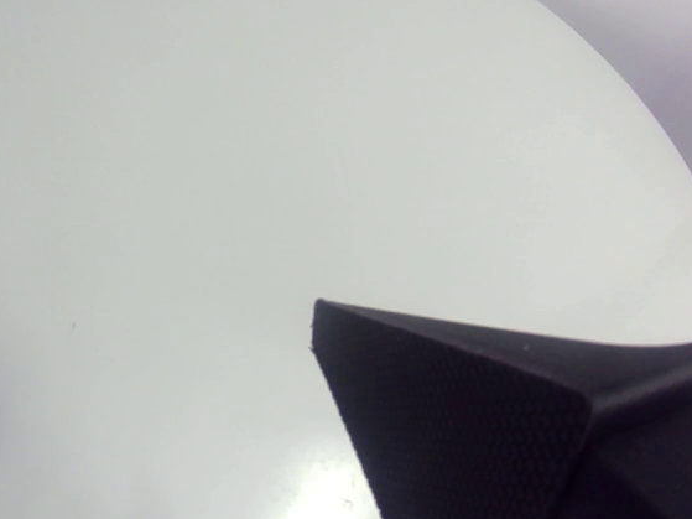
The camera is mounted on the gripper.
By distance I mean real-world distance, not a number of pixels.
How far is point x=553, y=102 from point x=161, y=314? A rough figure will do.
0.44 m
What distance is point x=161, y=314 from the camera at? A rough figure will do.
0.29 m
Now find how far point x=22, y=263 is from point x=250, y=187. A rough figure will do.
0.14 m
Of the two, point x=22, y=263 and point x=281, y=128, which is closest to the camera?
point x=22, y=263
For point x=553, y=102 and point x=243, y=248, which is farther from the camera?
point x=553, y=102
